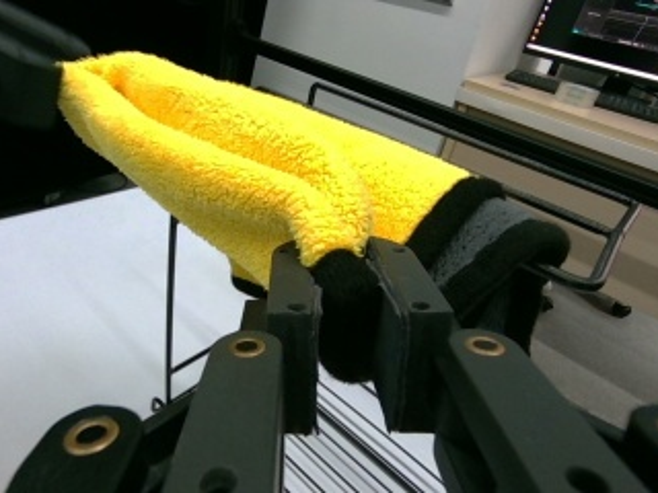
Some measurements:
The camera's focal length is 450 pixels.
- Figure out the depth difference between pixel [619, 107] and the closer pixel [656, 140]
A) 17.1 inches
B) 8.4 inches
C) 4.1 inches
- B) 8.4 inches
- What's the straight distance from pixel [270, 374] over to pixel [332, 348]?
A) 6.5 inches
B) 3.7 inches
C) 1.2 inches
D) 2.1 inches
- C) 1.2 inches
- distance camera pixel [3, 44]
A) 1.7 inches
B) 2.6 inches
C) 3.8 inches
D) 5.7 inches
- D) 5.7 inches
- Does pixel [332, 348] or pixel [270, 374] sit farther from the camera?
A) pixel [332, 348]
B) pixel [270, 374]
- A) pixel [332, 348]
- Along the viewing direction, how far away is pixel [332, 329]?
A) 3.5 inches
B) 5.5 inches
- A) 3.5 inches
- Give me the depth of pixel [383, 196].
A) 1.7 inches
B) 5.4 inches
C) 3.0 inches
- B) 5.4 inches
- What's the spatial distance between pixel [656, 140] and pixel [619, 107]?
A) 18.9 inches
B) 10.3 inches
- B) 10.3 inches
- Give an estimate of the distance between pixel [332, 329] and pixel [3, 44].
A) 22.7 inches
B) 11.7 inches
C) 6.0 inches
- C) 6.0 inches
